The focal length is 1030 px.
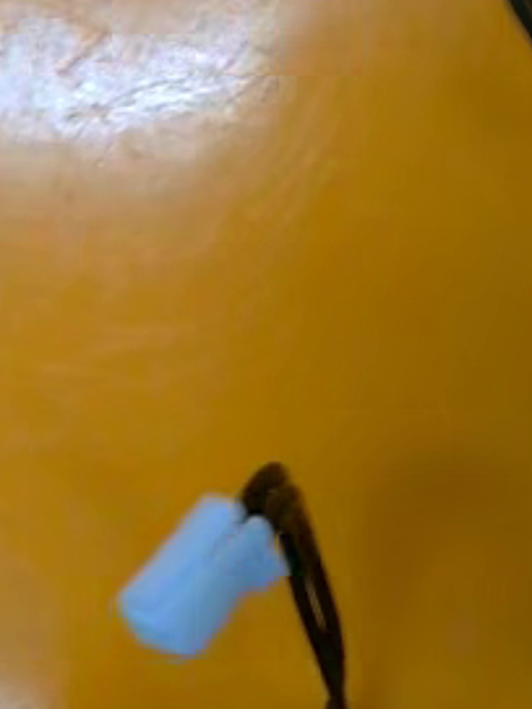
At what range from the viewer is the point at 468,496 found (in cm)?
10.9

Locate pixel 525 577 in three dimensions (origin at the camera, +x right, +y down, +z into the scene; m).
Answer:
(0.028, 0.024, 0.111)

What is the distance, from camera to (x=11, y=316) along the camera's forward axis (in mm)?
108

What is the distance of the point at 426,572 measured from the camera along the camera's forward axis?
0.111 metres

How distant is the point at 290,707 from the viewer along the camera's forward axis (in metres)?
0.115

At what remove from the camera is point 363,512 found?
0.110m

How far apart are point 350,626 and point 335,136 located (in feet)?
0.174

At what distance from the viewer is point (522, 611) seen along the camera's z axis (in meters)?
0.111

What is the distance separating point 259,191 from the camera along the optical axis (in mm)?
105

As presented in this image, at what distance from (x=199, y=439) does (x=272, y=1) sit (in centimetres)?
4.5

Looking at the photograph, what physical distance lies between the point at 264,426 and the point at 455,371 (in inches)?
0.82

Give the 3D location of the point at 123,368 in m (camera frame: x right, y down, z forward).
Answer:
(-0.015, 0.002, 0.109)

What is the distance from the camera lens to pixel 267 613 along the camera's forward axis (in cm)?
11.3

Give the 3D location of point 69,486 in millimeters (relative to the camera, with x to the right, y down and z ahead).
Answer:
(-21, 14, 111)

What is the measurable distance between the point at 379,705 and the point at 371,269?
1.94 inches

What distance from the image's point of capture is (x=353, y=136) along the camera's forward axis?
10.3cm

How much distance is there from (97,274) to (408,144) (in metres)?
0.034
